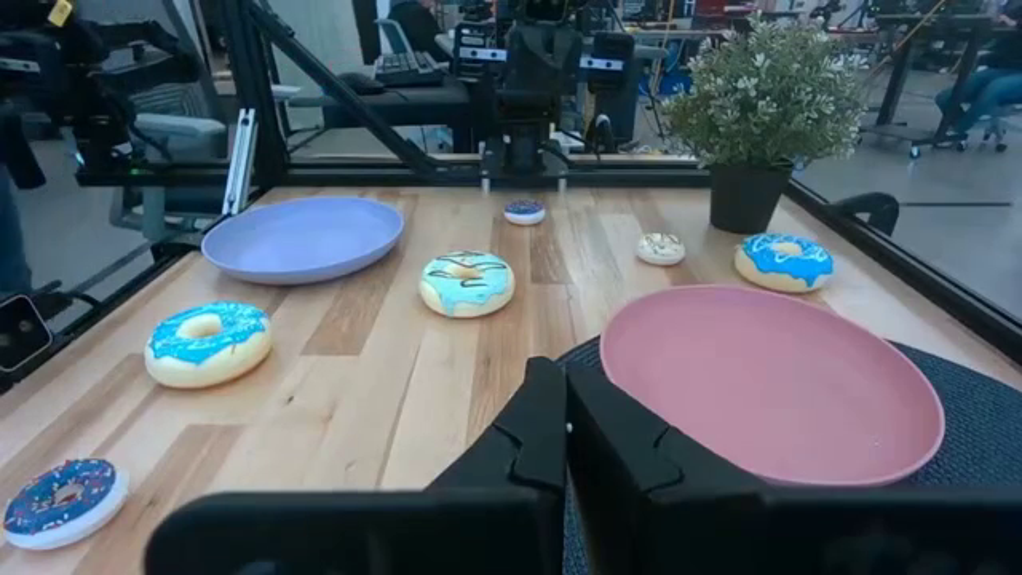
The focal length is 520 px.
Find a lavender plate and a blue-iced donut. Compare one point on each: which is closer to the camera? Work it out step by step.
Lavender plate: at (307, 240), depth ≈ 55.2 cm
Blue-iced donut: at (211, 342), depth ≈ 34.8 cm
Comparison: 34.8 < 55.2
Closer: blue-iced donut
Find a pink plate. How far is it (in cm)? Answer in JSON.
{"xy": [786, 388], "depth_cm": 33.5}
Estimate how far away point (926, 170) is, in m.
3.29
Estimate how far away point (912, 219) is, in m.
2.69
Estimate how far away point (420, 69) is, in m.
1.16
